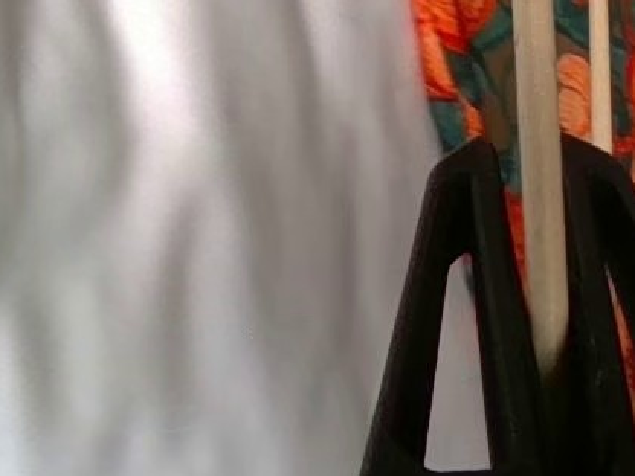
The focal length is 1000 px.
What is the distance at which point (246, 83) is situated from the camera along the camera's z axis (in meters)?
0.260

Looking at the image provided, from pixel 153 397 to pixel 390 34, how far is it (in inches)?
5.35

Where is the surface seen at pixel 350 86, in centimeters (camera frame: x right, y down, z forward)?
(1.0, -4.5, 29.1)

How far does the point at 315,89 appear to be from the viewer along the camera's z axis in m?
0.280

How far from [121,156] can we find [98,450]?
6.7cm

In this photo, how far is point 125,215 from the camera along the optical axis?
23.3cm

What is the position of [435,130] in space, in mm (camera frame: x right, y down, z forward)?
(41, -36, 330)

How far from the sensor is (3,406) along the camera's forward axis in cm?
21.2

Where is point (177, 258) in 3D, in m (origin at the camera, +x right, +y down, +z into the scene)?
(-0.033, 0.005, 0.245)

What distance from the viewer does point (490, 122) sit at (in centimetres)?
34.8

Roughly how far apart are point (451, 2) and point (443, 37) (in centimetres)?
1.1

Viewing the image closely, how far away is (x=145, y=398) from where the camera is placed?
0.786 feet

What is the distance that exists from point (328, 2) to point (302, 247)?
7.2 centimetres

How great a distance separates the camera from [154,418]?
24.1 centimetres

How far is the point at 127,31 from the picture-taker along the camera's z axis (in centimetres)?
23.2

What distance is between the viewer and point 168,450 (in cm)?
24.5

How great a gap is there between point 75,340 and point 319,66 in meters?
0.107
